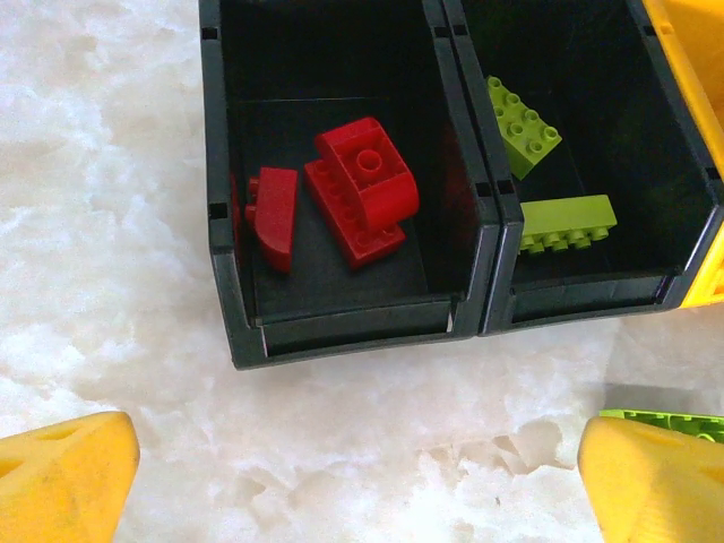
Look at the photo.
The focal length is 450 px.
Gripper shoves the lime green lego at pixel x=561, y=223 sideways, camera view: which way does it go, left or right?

Right.

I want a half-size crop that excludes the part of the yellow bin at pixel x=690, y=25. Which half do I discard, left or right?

Right.

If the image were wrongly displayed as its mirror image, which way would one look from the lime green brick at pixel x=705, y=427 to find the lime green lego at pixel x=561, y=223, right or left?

Right.

